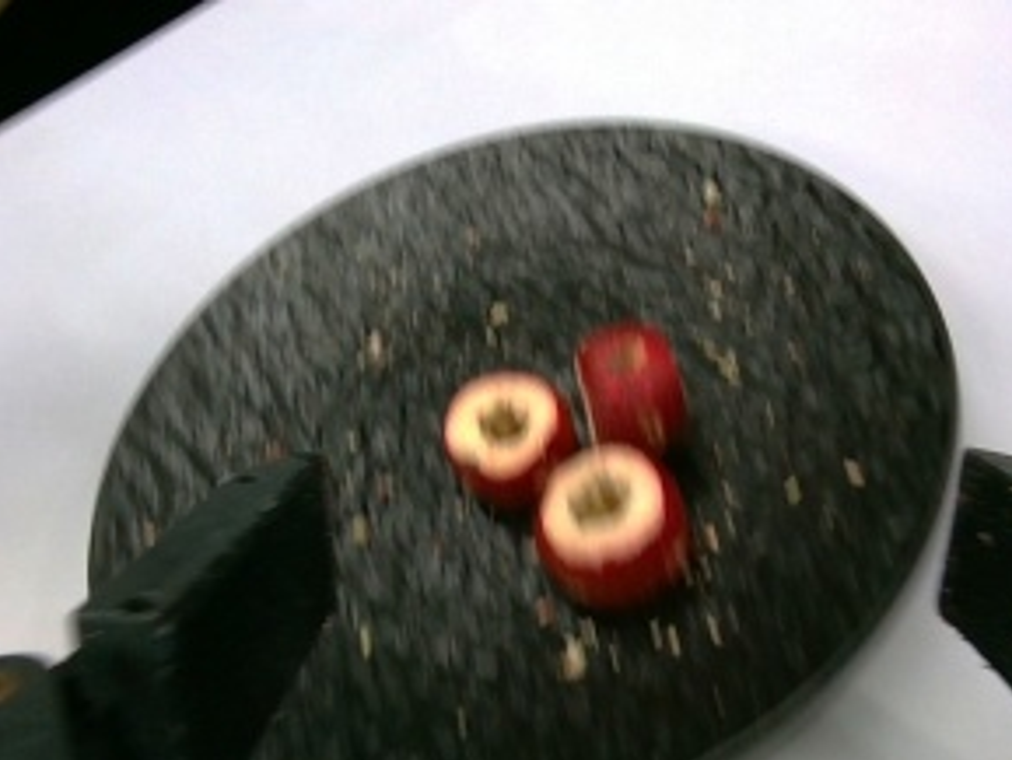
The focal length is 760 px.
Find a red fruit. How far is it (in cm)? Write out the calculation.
Location: (506, 429)
Edge pixels: (465, 486), (545, 384)
Size in the image = sqrt((545 - 465)^2 + (486 - 384)^2) = 130 px
Real size ≈ 2.9 cm
Depth = focal length * real size / size in the image = 760 * 2.9 / 130 = 17.0 cm
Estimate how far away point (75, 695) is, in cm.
6.1
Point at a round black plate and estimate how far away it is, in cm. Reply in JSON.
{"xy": [495, 712], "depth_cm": 14.5}
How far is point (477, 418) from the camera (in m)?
0.17
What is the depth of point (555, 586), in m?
0.16
